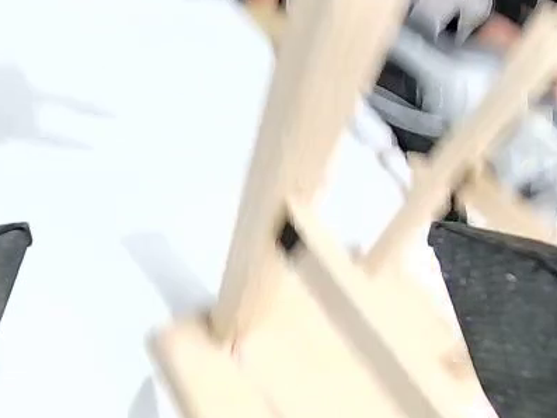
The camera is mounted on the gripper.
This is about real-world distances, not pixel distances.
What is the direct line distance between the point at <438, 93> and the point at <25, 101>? 49.9 cm
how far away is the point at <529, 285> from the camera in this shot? 7.3 cm
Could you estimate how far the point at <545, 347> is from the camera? 6.9 cm
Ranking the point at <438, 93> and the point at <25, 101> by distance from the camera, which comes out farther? The point at <438, 93>
